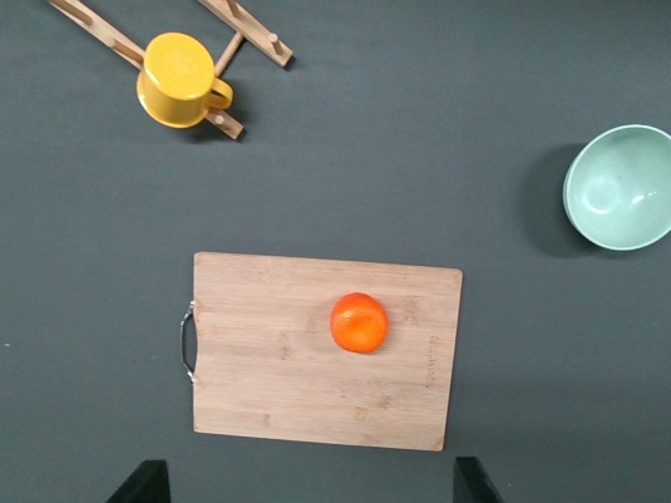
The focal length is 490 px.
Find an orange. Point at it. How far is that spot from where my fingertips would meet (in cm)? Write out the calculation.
Where the fingertips would meet: at (313, 490), depth ≈ 16.4 cm
Orange: at (358, 320), depth ≈ 54.4 cm
Ahead = object depth − fingertip depth = 54.4 − 16.4 = 38.0 cm
Right of the fingertips ≈ 2.6 cm
Down from the fingertips ≈ -4.6 cm
Total distance = √(ahead² + right² + down²) = √(38.0² + 2.6² + (-4.6)²) = 38.4 cm
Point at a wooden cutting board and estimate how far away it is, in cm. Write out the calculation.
Position in the image: (274, 379)
Edges: (197, 341), (452, 360)
Apparent size = √((452 − 197)² + (360 − 341)²) = 256 px
True size ≈ 32.4 cm
Distance from the camera = focal length × true size ÷ apparent size = 490 × 32.4 ÷ 256 = 62.0 cm
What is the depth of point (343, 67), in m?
0.565
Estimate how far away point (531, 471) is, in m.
0.645
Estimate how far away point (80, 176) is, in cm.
59.6
